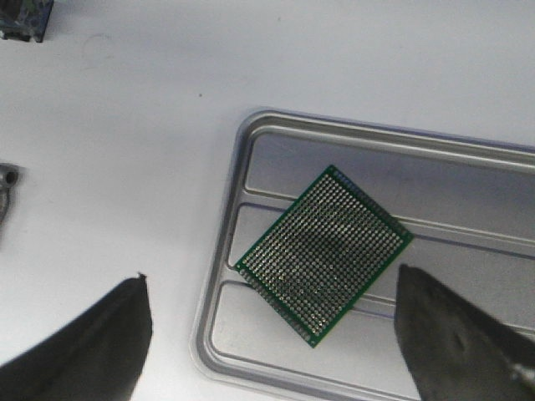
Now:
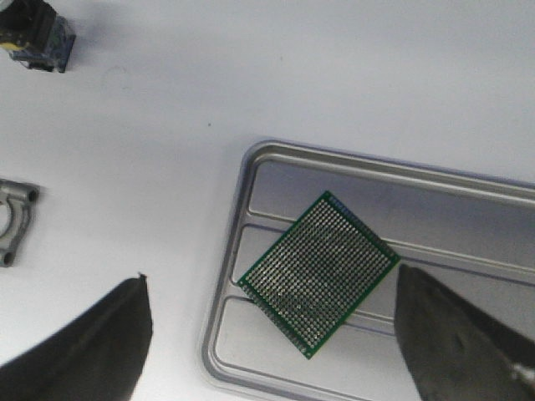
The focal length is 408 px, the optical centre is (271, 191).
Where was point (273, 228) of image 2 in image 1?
[273, 207]
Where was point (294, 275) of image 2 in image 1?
[296, 257]
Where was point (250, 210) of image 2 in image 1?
[247, 187]
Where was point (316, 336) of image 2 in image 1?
[321, 322]
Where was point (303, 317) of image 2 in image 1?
[306, 302]
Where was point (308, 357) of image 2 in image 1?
[313, 345]
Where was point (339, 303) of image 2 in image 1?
[346, 287]
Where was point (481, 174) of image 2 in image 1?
[504, 141]
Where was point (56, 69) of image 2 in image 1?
[33, 39]
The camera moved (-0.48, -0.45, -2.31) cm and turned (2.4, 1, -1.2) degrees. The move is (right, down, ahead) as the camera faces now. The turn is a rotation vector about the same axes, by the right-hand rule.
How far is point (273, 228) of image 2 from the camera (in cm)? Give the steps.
In image 1: (273, 207)
Lens distortion: small
With the camera's turn undone = (273, 207) rotated by (-2.4, -1, 1.2) degrees = (265, 224)
Shift in x = 265 − 273 = -8 px, too small to triangulate
Depth by eye ≈ 25.0 cm
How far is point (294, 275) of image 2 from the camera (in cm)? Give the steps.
In image 1: (296, 257)
Lens distortion: small
With the camera's turn undone = (296, 257) rotated by (-2.4, -1, 1.2) degrees = (287, 275)
Shift in x = 287 − 294 = -7 px, too small to triangulate
Depth by eye ≈ 24.1 cm
